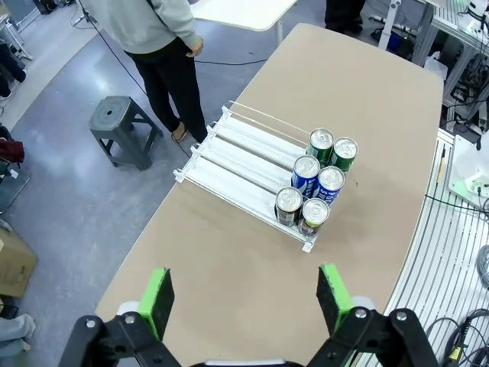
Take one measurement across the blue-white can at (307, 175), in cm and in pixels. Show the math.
True span ≈ 4.8 cm
Opposite edges: (293, 172), (316, 178)
Span in the image = √((316 - 293)² + (178 - 172)²) = 24 px
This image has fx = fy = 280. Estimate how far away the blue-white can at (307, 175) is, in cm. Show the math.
Distance = focal length × true span / span in the image = 280 × 4.8 / 24 = 56.0 cm
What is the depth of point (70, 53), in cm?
251.0
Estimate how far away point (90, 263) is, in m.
1.524
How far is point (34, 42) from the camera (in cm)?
291.2
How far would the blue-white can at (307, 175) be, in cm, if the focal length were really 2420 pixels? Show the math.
Distance = focal length × true span / span in the image = 2420 × 4.8 / 24 = 484.0 cm
